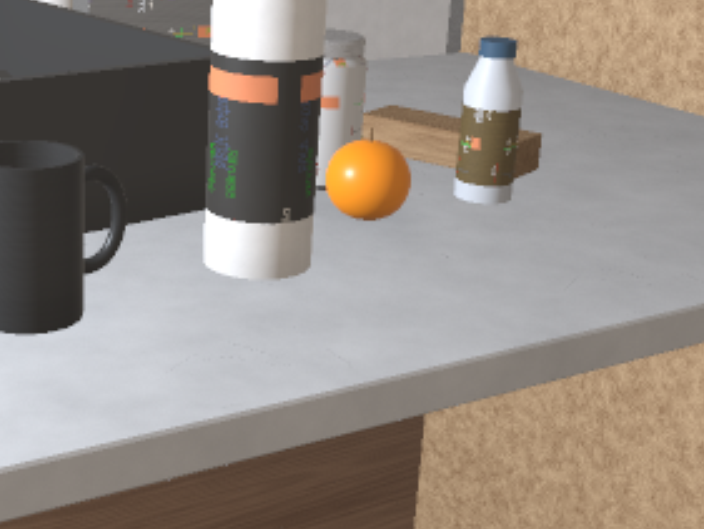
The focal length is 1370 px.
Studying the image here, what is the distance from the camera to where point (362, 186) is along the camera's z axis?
41.14 inches

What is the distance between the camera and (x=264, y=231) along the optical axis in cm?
92.2

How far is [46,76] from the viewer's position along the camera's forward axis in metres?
0.942

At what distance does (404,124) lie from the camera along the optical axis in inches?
49.73

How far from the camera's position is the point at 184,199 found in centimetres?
105.9

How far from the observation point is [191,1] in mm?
1304

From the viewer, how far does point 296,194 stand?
3.030ft

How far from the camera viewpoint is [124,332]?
2.713 feet

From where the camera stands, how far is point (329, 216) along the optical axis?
3.549ft
